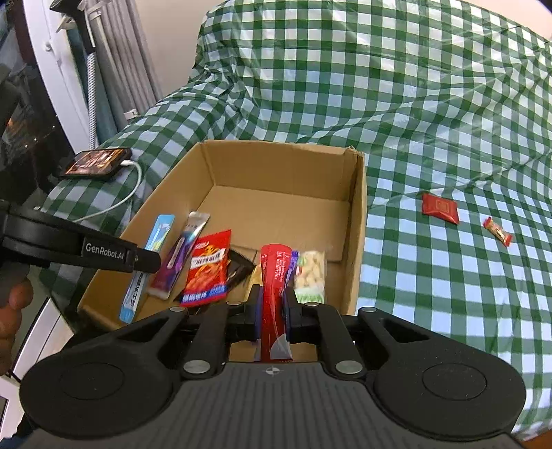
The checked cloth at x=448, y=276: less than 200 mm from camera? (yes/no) no
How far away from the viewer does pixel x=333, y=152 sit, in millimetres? 369 mm
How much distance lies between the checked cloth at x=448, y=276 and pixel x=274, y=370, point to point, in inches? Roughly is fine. 15 in
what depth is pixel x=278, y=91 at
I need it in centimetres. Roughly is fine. 60 cm
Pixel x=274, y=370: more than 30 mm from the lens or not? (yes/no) yes
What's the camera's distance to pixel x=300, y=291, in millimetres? 294 mm
